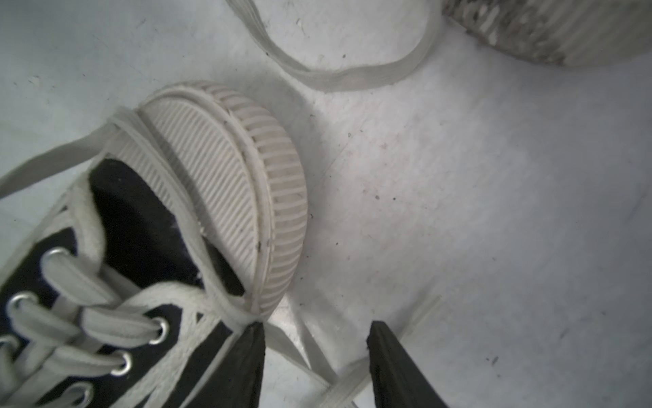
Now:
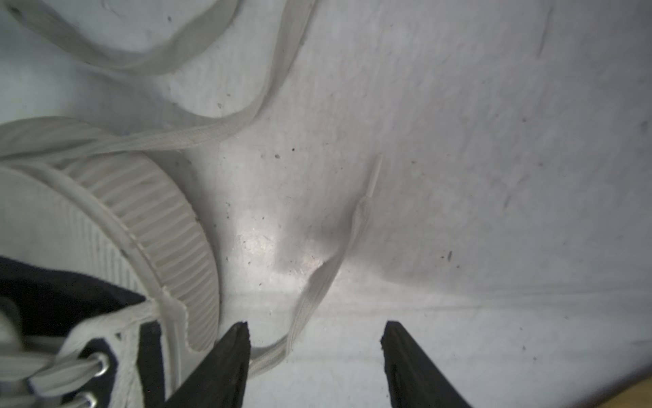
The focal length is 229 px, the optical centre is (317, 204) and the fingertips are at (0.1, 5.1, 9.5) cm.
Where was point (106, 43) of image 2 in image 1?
[282, 46]
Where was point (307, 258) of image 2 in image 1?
[359, 300]
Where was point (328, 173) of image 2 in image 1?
[415, 233]
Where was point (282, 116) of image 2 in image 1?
[397, 168]
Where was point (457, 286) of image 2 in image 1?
[491, 395]
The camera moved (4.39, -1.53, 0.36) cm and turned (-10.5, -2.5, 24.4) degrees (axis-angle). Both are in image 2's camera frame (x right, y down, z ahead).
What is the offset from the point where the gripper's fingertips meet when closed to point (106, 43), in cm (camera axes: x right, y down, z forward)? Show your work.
Same point in image 1: (282, 46)
Lens distortion: small
Without the rotation = (282, 46) rotated by (10.5, 2.5, -24.4) degrees = (207, 11)
Parallax in x = 207 - 106 = 101 px
Pixels from centre = 207 - 317 = -110 px
Depth = (focal length * move right - pixels from centre * move ahead) / parallax = (229 * 4.39 - (-110) * 0.36) / 101 = (1005.31 - (-39.6)) / 101 = 1044.91 / 101 = 10.3 cm
Right of the camera ≈ -9.5 cm
Down from the camera ≈ -6.8 cm
Offset = (right, down, depth) - fingertips = (-9.5, -6.8, 10.3) - (0.1, 5.1, 9.5) = (-9.6, -11.9, 0.8) cm
Between the fingers? no
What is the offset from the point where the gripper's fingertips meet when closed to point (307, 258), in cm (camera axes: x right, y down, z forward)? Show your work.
Same point in image 1: (359, 300)
Lens distortion: small
Without the rotation = (359, 300) rotated by (10.5, 2.5, -24.4) degrees = (393, 229)
Parallax in x = 393 - 307 = 86 px
Pixels from centre = 393 - 317 = 76 px
Depth = (focal length * move right - pixels from centre * move ahead) / parallax = (229 * 4.39 - 76 * 0.36) / 86 = (1005.31 - 27.36) / 86 = 977.95 / 86 = 11.4 cm
Right of the camera ≈ -0.5 cm
Down from the camera ≈ 2.5 cm
Offset = (right, down, depth) - fingertips = (-0.5, 2.5, 11.4) - (0.1, 5.1, 9.5) = (-0.6, -2.6, 1.9) cm
Between the fingers? no
